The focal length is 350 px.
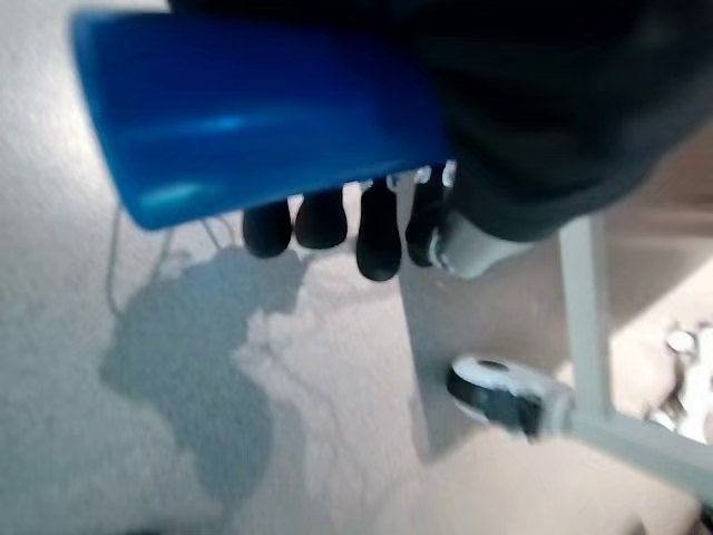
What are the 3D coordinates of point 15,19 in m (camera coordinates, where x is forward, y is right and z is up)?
(0.280, -0.287, 0.220)

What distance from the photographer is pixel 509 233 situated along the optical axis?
0.263ft

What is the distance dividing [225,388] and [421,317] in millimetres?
289

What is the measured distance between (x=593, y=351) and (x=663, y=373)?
0.754m

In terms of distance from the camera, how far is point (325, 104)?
2.54 inches

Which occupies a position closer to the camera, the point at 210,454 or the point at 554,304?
the point at 210,454

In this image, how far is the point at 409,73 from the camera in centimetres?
7.1

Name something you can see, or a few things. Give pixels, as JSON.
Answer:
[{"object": "pale frame leg", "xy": [588, 323]}, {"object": "bed caster", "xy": [501, 396]}]

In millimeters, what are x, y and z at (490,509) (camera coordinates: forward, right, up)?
(648, 236, -415)

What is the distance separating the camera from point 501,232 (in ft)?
0.264

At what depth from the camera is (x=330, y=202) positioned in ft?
0.419

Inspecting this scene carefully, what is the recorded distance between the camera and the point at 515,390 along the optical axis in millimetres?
419

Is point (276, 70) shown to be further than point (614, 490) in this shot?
No

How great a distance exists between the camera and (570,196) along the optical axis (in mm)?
64

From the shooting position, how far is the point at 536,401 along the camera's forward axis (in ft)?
1.293

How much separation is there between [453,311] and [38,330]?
50.3 centimetres

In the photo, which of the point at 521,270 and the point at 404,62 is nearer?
the point at 404,62

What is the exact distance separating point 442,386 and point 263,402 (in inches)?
11.28
